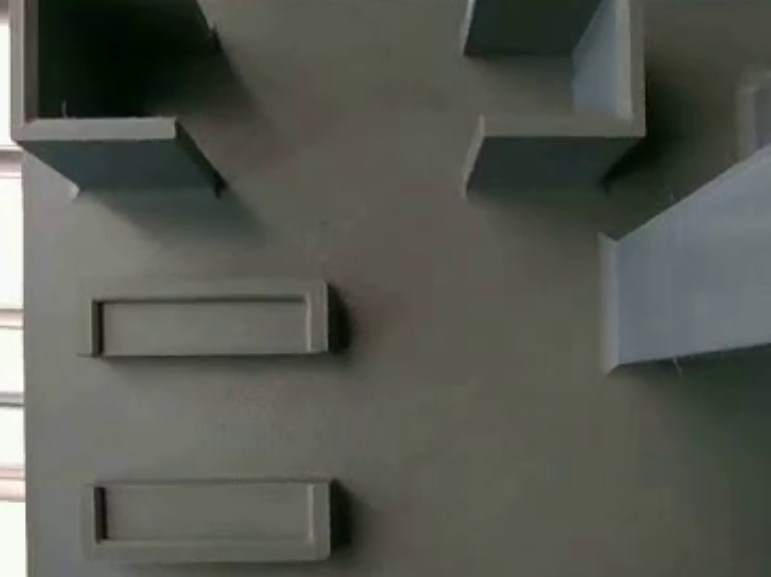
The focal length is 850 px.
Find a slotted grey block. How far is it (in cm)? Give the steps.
Location: (141, 522)
Edge pixels: (86, 521), (331, 521)
Apparent size = 331 − 86 = 245 px
True size ≈ 5.6 cm
Distance = focal length × true size ÷ apparent size = 850 × 5.6 ÷ 245 = 19.4 cm
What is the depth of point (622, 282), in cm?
19.6
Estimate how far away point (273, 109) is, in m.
0.204
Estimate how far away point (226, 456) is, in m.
0.204
